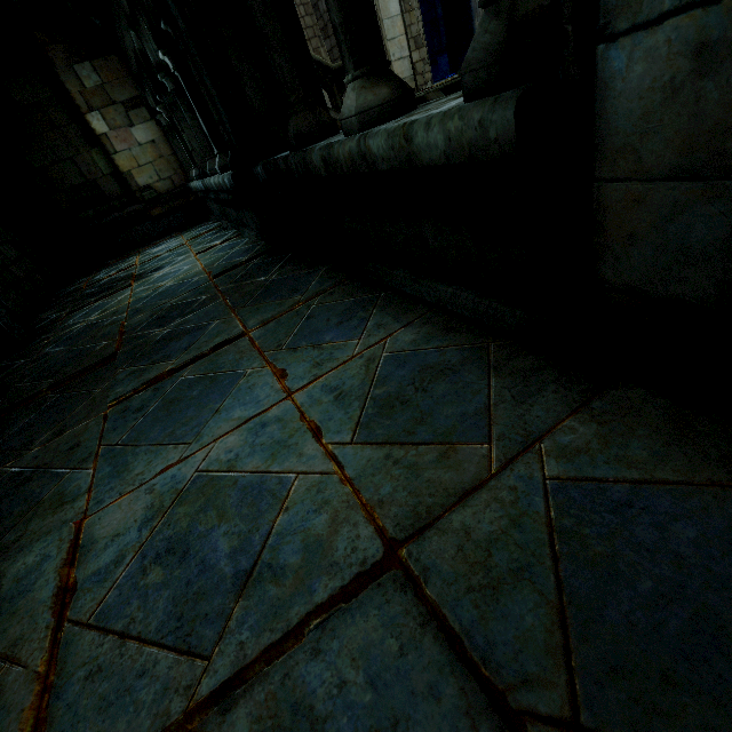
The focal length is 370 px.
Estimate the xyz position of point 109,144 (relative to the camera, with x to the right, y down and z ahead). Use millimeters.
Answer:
(-5536, -4771, 7891)

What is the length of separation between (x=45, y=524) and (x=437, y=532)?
5.63 feet

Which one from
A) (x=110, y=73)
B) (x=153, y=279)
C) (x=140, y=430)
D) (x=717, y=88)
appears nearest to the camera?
(x=717, y=88)

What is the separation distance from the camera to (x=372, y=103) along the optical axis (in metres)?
1.75

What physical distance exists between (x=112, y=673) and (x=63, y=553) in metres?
0.59

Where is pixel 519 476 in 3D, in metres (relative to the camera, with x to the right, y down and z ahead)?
(0.43, 0.31, 1.03)

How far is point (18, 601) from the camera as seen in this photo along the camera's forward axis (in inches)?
48.9

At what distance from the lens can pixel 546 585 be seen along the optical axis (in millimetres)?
805

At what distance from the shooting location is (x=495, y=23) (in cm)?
104

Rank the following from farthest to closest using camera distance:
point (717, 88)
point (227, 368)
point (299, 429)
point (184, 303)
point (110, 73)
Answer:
point (110, 73) > point (184, 303) > point (227, 368) > point (299, 429) > point (717, 88)

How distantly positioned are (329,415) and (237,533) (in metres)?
0.55

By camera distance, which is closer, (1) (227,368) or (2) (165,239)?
(1) (227,368)

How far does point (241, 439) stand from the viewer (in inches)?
63.5

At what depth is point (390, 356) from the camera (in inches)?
69.1

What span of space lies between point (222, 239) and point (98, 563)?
5428mm

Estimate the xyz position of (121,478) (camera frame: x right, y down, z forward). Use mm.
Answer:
(-1116, 515, 1673)

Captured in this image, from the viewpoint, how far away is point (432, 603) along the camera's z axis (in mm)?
872

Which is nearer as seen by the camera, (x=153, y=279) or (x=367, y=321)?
(x=367, y=321)

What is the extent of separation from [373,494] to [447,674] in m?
0.48

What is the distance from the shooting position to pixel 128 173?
27.0ft

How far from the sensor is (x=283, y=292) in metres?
2.90

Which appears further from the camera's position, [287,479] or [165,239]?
[165,239]

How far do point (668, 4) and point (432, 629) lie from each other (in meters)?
1.44
